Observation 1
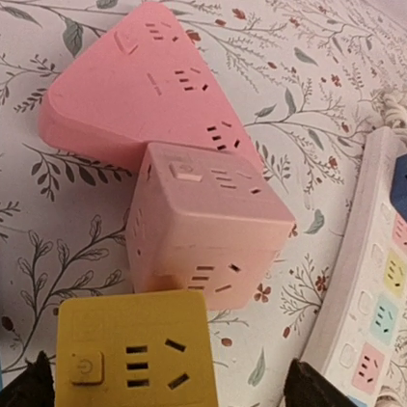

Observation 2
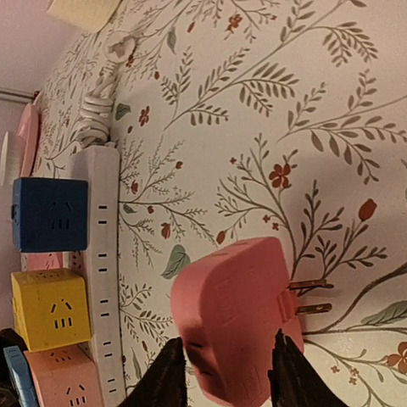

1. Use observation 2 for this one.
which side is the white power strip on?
Left
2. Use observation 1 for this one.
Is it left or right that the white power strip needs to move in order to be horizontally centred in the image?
Left
